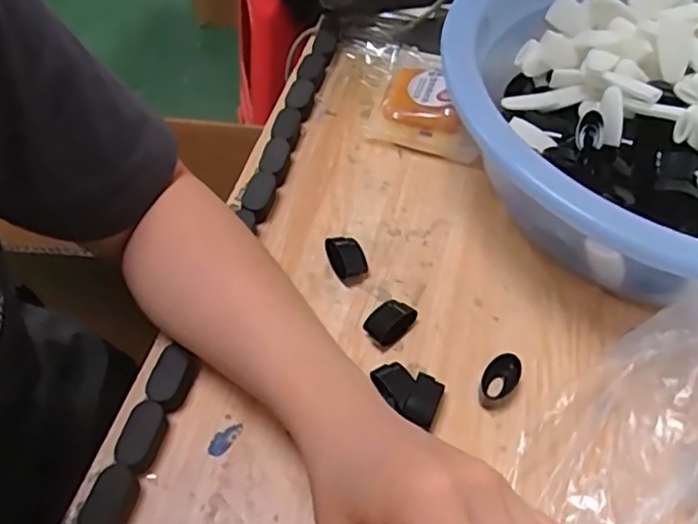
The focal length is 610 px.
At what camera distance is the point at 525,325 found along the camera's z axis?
0.416m

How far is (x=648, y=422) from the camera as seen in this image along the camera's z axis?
1.186 feet

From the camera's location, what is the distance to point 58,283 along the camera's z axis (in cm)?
55.7

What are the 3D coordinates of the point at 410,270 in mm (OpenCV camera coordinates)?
(43, 6, 435)

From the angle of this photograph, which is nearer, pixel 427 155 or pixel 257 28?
pixel 427 155

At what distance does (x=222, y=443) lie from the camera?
35.5 cm

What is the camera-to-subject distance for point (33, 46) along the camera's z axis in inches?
11.16

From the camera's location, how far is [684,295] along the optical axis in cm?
37.2

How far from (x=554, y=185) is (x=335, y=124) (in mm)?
238

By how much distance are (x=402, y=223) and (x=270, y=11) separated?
0.697 m

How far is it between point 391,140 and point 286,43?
60.4 cm

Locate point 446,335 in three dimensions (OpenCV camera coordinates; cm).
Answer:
(6.4, 4.8, 40.4)

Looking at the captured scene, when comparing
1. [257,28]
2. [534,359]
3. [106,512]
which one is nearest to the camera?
[106,512]

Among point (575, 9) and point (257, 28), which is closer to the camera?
point (575, 9)

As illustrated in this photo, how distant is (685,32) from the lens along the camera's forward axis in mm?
492

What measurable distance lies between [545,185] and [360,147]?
0.676 ft

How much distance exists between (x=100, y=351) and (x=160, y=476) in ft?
0.671

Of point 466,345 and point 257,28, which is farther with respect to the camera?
point 257,28

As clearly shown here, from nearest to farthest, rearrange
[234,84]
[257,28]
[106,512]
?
[106,512], [257,28], [234,84]

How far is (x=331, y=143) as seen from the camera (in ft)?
1.688

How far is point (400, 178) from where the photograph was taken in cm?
48.6

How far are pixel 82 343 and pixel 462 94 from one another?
1.185ft

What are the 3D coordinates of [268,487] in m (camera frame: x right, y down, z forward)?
(-0.044, 0.125, 0.341)
